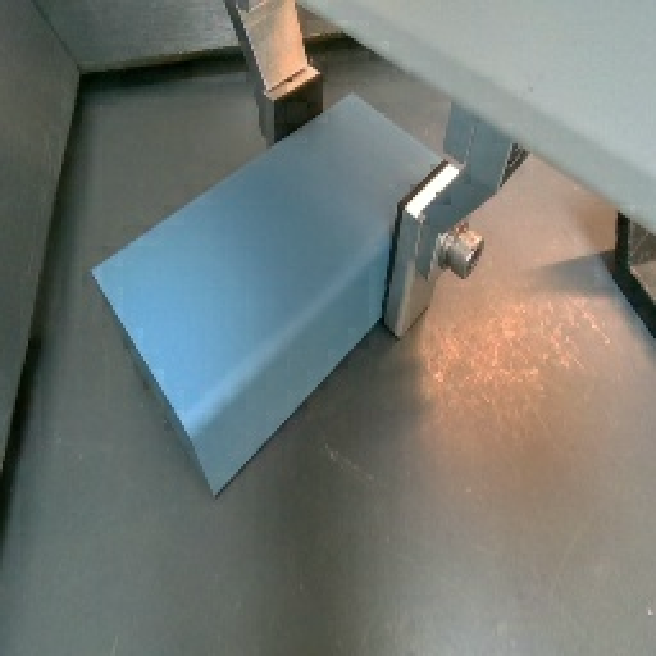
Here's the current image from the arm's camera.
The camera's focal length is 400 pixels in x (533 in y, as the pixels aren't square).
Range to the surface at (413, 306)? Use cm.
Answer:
13.3 centimeters.
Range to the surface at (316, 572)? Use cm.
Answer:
10.1 centimeters.
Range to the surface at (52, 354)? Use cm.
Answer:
12.9 centimeters.
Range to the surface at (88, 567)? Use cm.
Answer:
10.1 centimeters.
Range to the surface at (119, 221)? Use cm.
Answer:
16.0 centimeters.
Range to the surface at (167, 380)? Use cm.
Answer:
10.0 centimeters.
